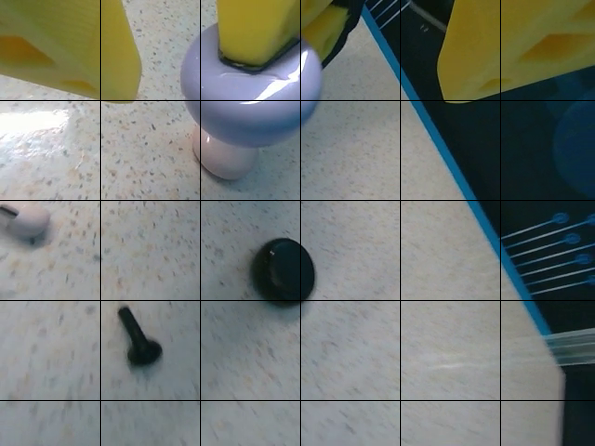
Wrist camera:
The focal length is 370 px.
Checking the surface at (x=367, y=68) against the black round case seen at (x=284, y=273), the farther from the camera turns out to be the surface at (x=367, y=68).
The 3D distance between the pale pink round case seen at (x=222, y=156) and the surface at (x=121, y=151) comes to 0.062 metres.
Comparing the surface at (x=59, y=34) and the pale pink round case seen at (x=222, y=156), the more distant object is the pale pink round case seen at (x=222, y=156).
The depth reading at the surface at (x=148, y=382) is 0.181 metres.
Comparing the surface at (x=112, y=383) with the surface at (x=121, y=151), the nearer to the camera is the surface at (x=112, y=383).
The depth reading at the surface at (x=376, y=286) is 0.335 metres.
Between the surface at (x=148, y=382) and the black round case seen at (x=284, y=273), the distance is 0.100 metres.
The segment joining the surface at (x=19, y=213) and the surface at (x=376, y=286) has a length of 0.271 metres.
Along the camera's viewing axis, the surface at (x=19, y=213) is 0.160 metres out.
